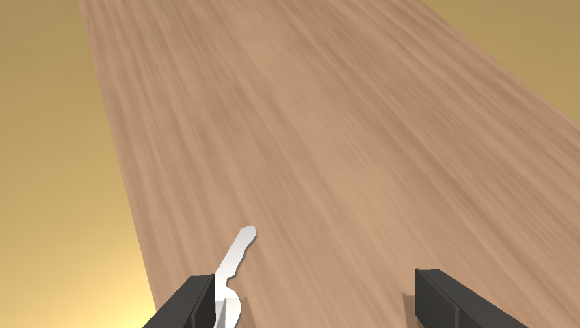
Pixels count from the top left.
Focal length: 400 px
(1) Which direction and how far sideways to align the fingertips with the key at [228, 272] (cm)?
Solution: left by 3.3 centimeters
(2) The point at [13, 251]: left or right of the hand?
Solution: left
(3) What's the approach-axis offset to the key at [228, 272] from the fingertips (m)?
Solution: ~0.028 meters
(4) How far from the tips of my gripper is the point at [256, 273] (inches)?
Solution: ~1.4 inches
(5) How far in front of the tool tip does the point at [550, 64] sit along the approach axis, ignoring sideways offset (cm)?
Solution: ~10.5 centimeters
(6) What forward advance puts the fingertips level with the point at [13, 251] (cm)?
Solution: ~4.3 centimeters
